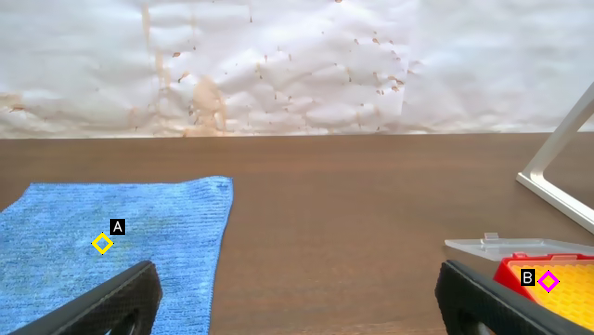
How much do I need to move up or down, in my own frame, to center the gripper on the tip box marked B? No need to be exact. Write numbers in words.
down: one hundred thirteen millimetres
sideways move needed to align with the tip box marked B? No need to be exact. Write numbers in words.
right: one hundred ninety-nine millimetres
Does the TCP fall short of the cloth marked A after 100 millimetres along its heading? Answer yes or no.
yes
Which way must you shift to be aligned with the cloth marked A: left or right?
left
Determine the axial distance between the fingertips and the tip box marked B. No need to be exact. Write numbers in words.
one hundred sixteen millimetres
